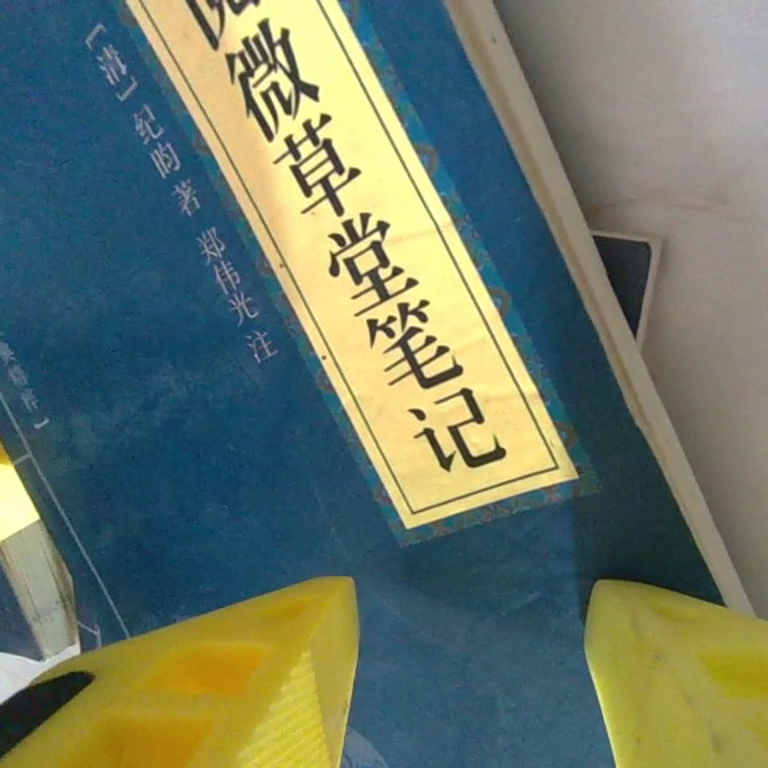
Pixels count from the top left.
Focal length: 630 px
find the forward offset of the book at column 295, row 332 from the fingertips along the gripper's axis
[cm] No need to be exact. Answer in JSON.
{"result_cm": 2}
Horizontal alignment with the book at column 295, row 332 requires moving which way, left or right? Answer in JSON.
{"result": "left"}
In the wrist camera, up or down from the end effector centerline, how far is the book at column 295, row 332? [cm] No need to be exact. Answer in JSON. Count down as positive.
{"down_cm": -4}
